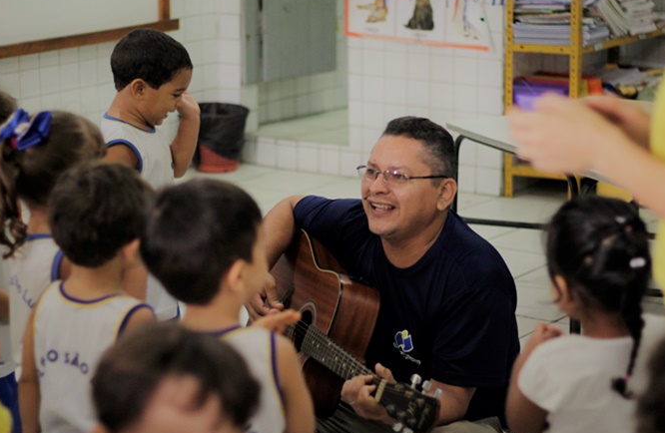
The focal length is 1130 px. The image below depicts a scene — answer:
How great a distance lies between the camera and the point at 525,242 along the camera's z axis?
5.63 m

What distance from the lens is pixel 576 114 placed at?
162 centimetres

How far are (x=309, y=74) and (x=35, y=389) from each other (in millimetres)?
5994

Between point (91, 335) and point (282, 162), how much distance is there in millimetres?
5356

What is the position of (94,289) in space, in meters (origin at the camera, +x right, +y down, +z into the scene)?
(-0.45, 0.14, 2.13)

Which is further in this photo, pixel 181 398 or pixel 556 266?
pixel 556 266

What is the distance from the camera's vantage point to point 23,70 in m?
6.23

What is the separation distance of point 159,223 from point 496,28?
4.63m

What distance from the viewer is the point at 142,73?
3381 millimetres

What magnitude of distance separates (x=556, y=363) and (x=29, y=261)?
1.12 meters

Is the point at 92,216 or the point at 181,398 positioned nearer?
the point at 181,398

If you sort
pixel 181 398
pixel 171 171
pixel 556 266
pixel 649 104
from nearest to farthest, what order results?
1. pixel 181 398
2. pixel 556 266
3. pixel 171 171
4. pixel 649 104

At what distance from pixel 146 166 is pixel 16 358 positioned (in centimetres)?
96

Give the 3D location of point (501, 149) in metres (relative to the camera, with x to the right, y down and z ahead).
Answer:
(0.67, -0.27, 4.51)

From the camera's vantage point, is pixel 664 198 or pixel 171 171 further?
pixel 171 171

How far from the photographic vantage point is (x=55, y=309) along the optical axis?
2.13 m

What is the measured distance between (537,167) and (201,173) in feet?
18.7

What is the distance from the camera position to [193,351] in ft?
4.95

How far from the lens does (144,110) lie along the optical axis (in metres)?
3.37

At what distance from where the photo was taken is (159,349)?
1.50 meters

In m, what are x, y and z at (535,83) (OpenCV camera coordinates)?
(1.14, -0.75, 6.34)

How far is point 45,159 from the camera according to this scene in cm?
238

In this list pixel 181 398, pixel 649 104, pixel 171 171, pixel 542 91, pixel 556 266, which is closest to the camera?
pixel 181 398
